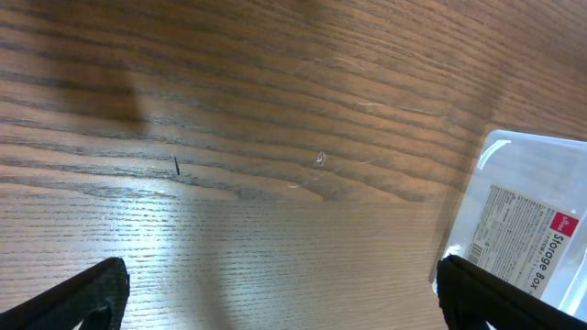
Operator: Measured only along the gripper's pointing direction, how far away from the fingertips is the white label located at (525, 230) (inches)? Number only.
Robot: 3.6
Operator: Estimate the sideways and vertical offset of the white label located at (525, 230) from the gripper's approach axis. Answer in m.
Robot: right by 0.159, down by 0.057
